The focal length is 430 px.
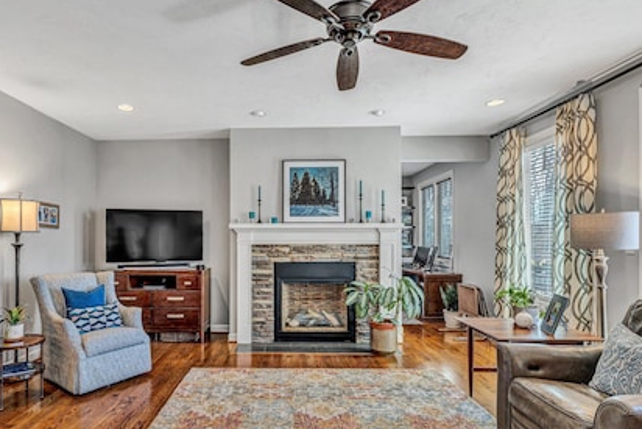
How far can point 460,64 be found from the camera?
355 cm

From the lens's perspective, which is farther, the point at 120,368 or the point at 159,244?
the point at 159,244

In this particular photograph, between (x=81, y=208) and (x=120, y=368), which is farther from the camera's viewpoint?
(x=81, y=208)

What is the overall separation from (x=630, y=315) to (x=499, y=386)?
81 cm

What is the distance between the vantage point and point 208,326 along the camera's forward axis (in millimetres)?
5414

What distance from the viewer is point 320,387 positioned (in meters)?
3.51

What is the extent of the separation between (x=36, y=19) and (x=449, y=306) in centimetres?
601

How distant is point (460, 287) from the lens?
635 cm

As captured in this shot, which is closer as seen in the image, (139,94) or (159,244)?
(139,94)

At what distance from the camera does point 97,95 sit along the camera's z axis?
382 cm

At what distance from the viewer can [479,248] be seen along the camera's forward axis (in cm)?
636

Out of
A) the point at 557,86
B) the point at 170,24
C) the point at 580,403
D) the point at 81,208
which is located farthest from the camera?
the point at 81,208

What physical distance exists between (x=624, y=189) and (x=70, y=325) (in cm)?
452

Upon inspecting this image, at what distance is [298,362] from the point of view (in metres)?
4.28

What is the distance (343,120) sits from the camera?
503 cm

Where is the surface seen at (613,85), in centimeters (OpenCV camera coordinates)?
(233, -103, 389)

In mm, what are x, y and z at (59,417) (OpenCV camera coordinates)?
(-1817, 1412, 2722)

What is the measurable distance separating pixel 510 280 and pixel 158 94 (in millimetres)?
4340

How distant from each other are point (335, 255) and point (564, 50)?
290cm

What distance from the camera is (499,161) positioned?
572 cm

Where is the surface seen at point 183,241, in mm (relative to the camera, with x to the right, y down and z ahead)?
(-1790, 347, 5364)

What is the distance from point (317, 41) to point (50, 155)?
354 cm

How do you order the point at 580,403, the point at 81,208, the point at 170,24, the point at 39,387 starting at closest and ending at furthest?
the point at 580,403, the point at 170,24, the point at 39,387, the point at 81,208
